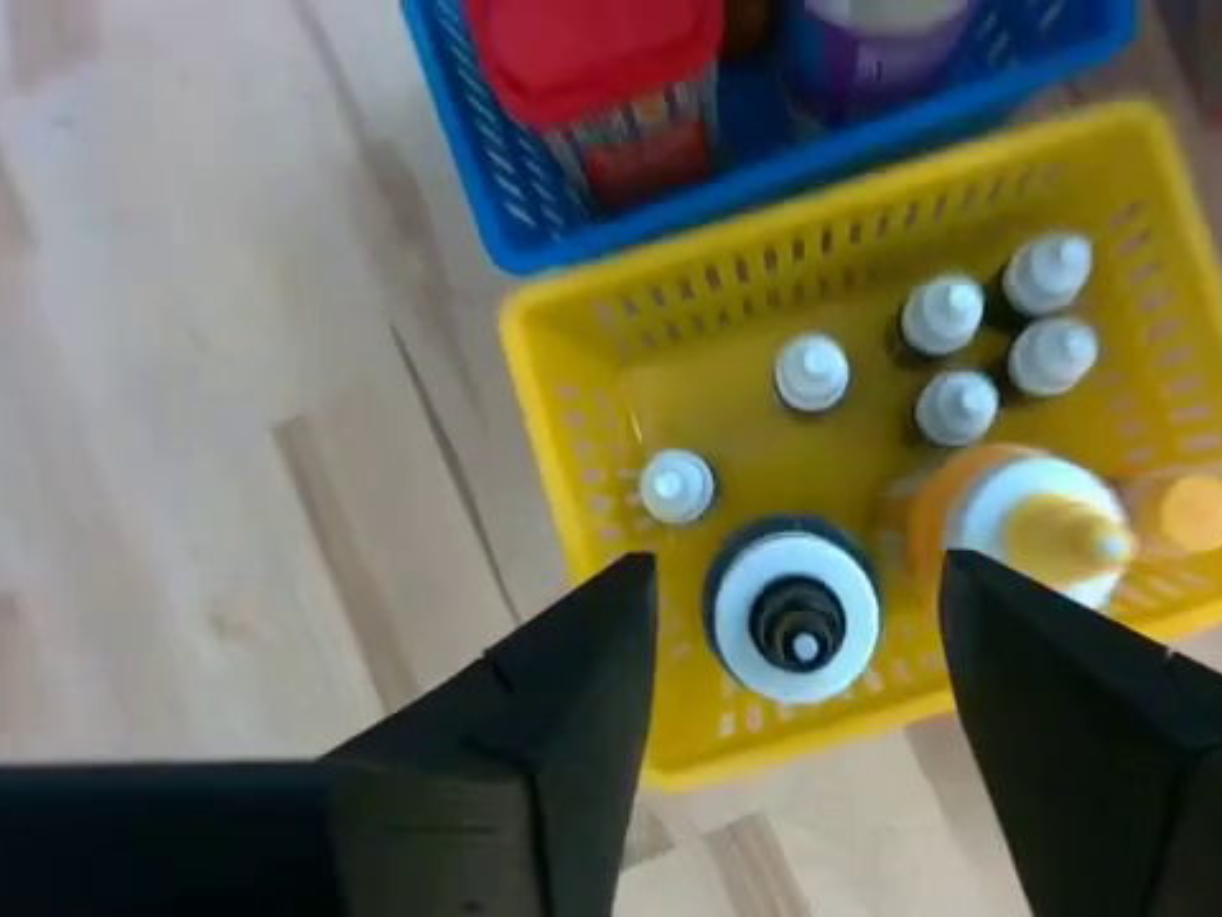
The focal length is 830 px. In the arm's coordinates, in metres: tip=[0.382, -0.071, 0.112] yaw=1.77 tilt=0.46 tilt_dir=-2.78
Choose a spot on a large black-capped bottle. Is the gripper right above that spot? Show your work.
Large black-capped bottle: pixel (798, 620)
Where the gripper would land: (817, 584)
Offset right in the image ≈ -0.003 m
Offset up in the image ≈ -0.005 m
Image right, in the arm's axes = (cos(yaw), sin(yaw)) = (cos(1.77), sin(1.77)) = (-0.198, 0.980)
Image up, in the arm's axes = (-sin(yaw), cos(yaw)) = (-0.980, -0.198)
Move = offset right × image right + offset up × image up = -0.003 × (-0.198, 0.980) + (-0.005) × (-0.980, -0.198) = (0.005, -0.002) m
Goal = tip + move = (0.382, -0.071) + (0.005, -0.002) = (0.387, -0.073) m
Length of the move = √(0.005² + (-0.002)²) = 0.005 m
Lined up (within 0.02 m)? 0.005 < 0.02, so yes
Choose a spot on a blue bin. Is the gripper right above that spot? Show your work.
Blue bin: pixel (691, 207)
Where the gripper would land: (817, 584)
Offset right in the image ≈ -0.026 m
Offset up in the image ≈ 0.079 m
Image right, in the arm's axes = (cos(yaw), sin(yaw)) = (cos(1.77), sin(1.77)) = (-0.198, 0.980)
Image up, in the arm's axes = (-sin(yaw), cos(yaw)) = (-0.980, -0.198)
Move = offset right × image right + offset up × image up = -0.026 × (-0.198, 0.980) + 0.079 × (-0.980, -0.198) = (-0.072, -0.041) m
Goal = tip + move = (0.382, -0.071) + (-0.072, -0.041) = (0.310, -0.112) m
Length of the move = √((-0.072)² + (-0.041)²) = 0.083 m
Lined up (within 0.02 m)? 0.083 ≥ 0.02, so no
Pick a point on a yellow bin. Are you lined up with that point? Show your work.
Yellow bin: pixel (691, 383)
Where the gripper would land: (817, 584)
Offset right in the image ≈ -0.034 m
Offset up in the image ≈ 0.051 m
Image right, in the arm's axes = (cos(yaw), sin(yaw)) = (cos(1.77), sin(1.77)) = (-0.198, 0.980)
Image up, in the arm's axes = (-sin(yaw), cos(yaw)) = (-0.980, -0.198)
Move = offset right × image right + offset up × image up = -0.034 × (-0.198, 0.980) + 0.051 × (-0.980, -0.198) = (-0.043, -0.043) m
Goal = tip + move = (0.382, -0.071) + (-0.043, -0.043) = (0.339, -0.114) m
Length of the move = √((-0.043)² + (-0.043)²) = 0.061 m
Lined up (within 0.02 m)? 0.061 ≥ 0.02, so no
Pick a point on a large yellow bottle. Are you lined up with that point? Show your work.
Large yellow bottle: pixel (1027, 520)
Where the gripper would land: (817, 584)
Offset right in the image ≈ 0.033 m
Offset up in the image ≈ 0.011 m
Image right, in the arm's axes = (cos(yaw), sin(yaw)) = (cos(1.77), sin(1.77)) = (-0.198, 0.980)
Image up, in the arm's axes = (-sin(yaw), cos(yaw)) = (-0.980, -0.198)
Move = offset right × image right + offset up × image up = 0.033 × (-0.198, 0.980) + 0.011 × (-0.980, -0.198) = (-0.017, 0.030) m
Goal = tip + move = (0.382, -0.071) + (-0.017, 0.030) = (0.365, -0.041) m
Length of the move = √((-0.017)² + 0.030²) = 0.034 m
Lined up (within 0.02 m)? 0.034 ≥ 0.02, so no
